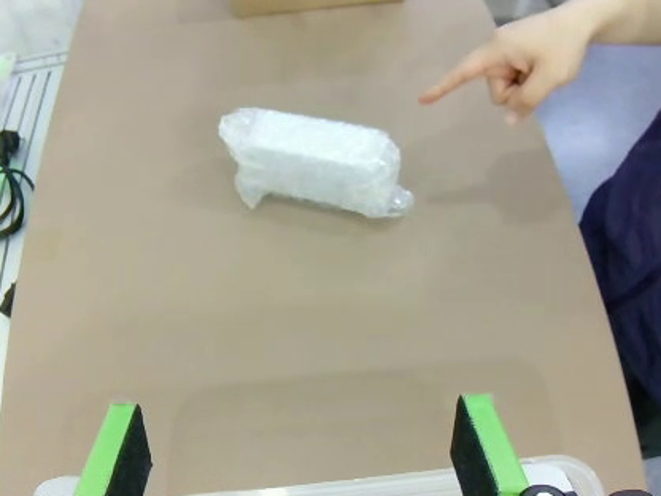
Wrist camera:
Question: Kindly provide the distance between the surface at (247, 0) and the surface at (154, 318). (Unit: meters)
Answer: 0.457 m

Question: Kindly provide the distance between the surface at (355, 35) and the surface at (521, 162). (Unit: meters)
Answer: 0.281 m

Question: Kindly provide the distance between the surface at (10, 223) and the surface at (574, 410). (Unit: meters)
Answer: 0.753 m

Question: What's the distance from my viewpoint to the surface at (649, 213) in meters?
Answer: 0.583 m

